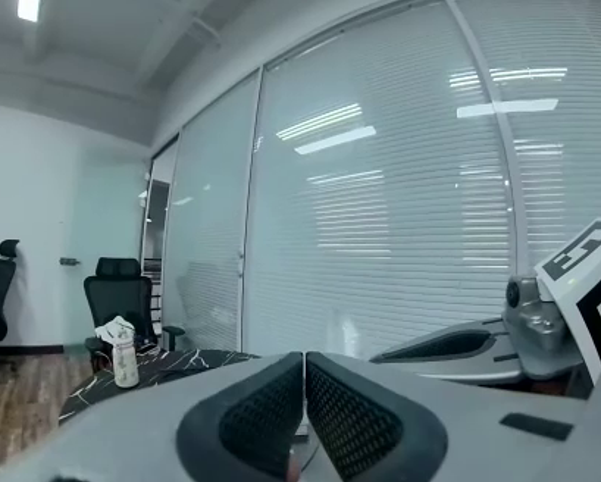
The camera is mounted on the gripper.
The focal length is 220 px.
depth separation the point at (125, 356) to the point at (391, 65) - 19.9 cm
real distance the point at (125, 356) to the point at (252, 212) - 80.8 cm
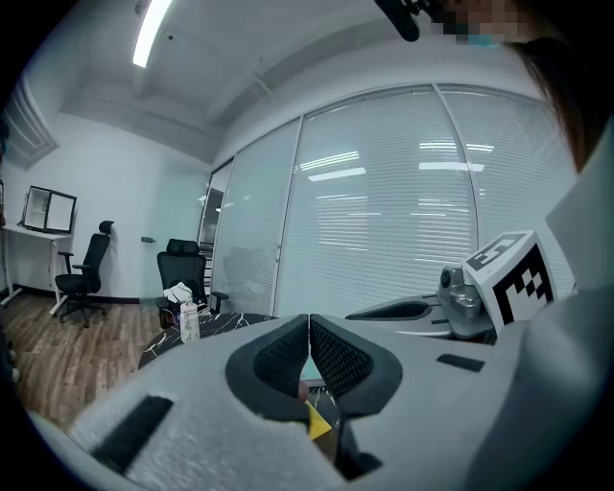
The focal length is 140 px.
real distance the point at (366, 160) to the point at (321, 282) - 75.0 cm
